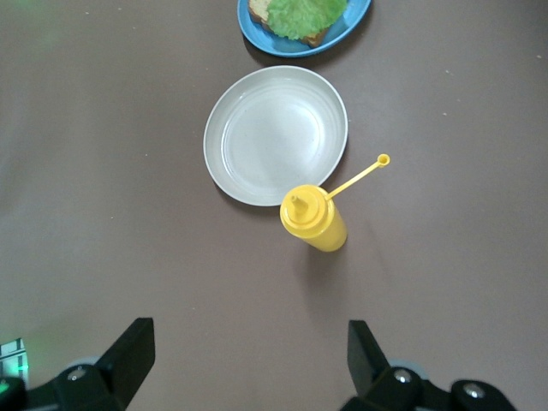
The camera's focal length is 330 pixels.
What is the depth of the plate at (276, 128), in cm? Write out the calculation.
True size: about 19.9 cm
Edge pixels: (208, 167), (342, 100)
Size in the image = sqrt((342 - 208)^2 + (167 - 100)^2) = 150 px
Distance from the camera = focal length * true size / size in the image = 330 * 19.9 / 150 = 43.8 cm
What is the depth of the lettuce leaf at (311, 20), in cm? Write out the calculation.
True size: about 9.4 cm
Edge pixels: (268, 20), (336, 20)
Size in the image = 336 - 268 = 68 px
Distance from the camera = focal length * true size / size in the image = 330 * 9.4 / 68 = 45.6 cm
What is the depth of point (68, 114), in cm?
58.9
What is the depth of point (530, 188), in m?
0.364
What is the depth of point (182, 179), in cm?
49.4
